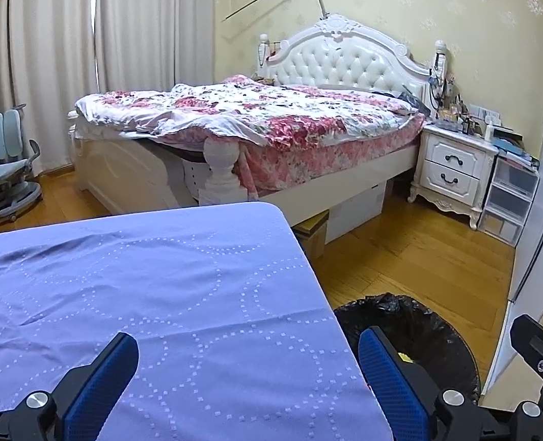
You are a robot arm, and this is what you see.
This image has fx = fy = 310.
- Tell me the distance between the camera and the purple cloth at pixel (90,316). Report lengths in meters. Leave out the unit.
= 0.27
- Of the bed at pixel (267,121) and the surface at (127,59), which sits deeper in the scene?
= surface at (127,59)
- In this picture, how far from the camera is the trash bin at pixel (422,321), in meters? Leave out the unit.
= 0.46
